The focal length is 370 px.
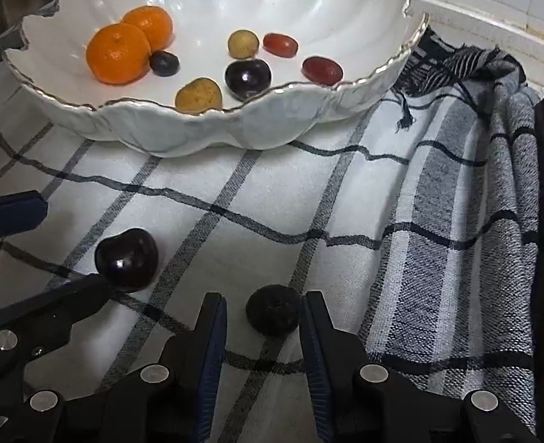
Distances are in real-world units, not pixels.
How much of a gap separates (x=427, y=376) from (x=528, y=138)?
0.415ft

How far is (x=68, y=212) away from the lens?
0.186 meters

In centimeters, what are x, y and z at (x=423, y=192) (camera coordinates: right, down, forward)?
(7.6, -1.4, 17.8)

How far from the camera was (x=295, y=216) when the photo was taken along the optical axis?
0.607 ft

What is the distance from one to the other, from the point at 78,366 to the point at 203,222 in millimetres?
92

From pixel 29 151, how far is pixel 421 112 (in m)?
0.273

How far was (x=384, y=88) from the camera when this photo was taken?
17.3 cm

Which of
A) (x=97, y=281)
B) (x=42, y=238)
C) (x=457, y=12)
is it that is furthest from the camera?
(x=457, y=12)

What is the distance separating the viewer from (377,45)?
23.5 centimetres

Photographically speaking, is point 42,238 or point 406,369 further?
point 42,238

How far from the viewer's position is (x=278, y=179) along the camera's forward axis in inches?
7.87

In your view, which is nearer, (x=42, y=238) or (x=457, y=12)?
(x=42, y=238)

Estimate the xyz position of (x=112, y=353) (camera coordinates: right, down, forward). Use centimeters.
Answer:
(-6.7, 5.7, 14.2)

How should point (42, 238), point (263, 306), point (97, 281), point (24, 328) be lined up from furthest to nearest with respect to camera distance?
point (42, 238), point (263, 306), point (97, 281), point (24, 328)

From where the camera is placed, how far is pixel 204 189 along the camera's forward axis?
19.5cm

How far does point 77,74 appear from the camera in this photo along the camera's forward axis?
0.757ft

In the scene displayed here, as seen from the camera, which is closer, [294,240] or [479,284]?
[479,284]

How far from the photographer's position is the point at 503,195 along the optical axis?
5.67 inches

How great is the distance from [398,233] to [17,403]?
15.7cm

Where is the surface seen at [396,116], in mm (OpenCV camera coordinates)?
(83, -69, 232)

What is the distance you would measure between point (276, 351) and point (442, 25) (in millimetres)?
322

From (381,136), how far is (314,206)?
0.073m

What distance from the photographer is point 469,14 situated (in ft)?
0.894
